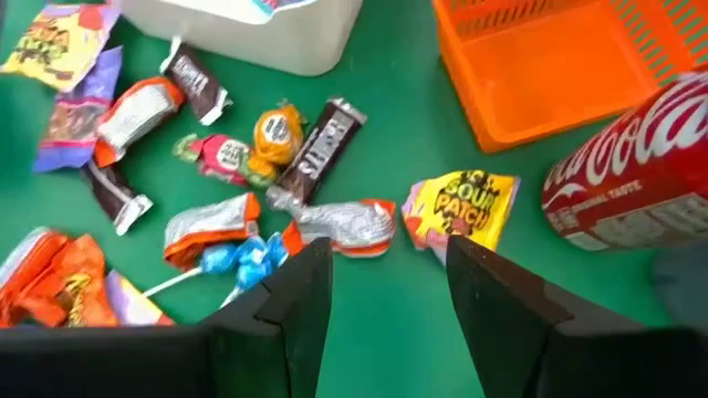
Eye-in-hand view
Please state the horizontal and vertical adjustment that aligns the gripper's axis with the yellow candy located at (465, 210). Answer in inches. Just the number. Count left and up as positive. (-2.2, -0.9)
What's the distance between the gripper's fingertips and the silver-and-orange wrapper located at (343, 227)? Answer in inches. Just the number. 4.3
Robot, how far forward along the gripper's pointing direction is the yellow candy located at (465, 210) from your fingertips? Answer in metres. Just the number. 0.094
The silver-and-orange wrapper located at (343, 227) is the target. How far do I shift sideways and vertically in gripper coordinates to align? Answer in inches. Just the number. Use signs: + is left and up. (0.6, -1.5)
